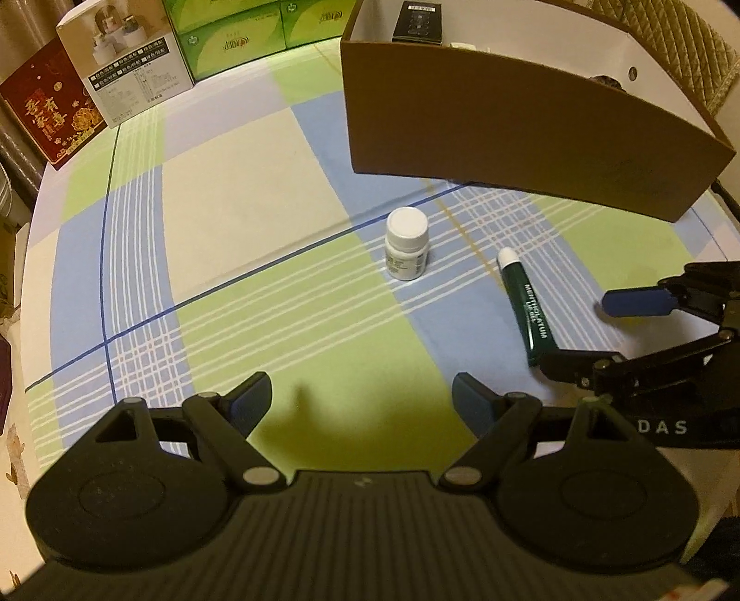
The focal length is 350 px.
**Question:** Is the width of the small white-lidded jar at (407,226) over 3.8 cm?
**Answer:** no

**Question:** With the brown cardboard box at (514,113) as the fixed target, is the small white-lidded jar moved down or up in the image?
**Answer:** up

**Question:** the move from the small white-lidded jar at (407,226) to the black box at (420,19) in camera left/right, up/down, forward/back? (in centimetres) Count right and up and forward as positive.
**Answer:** (3.0, 22.6, 5.8)

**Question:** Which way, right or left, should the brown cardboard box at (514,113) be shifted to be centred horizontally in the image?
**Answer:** left

